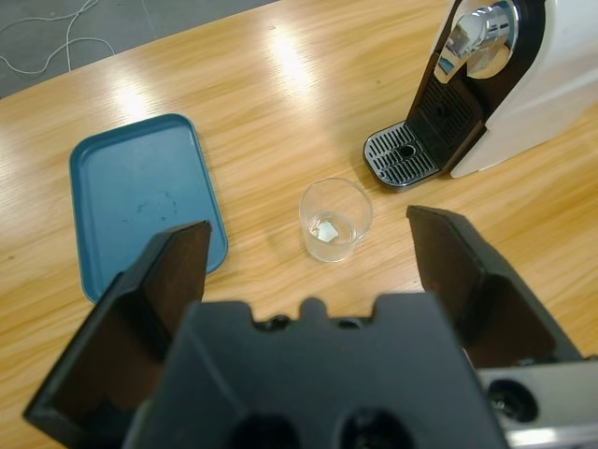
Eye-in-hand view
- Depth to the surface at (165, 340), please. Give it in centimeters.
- 8 cm
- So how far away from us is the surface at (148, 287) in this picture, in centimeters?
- 8 cm
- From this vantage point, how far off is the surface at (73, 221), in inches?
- 14 in
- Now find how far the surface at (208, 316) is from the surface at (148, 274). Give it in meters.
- 0.03 m
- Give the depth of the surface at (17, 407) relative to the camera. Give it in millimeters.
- 289 mm
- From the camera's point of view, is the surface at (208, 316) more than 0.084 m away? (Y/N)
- N
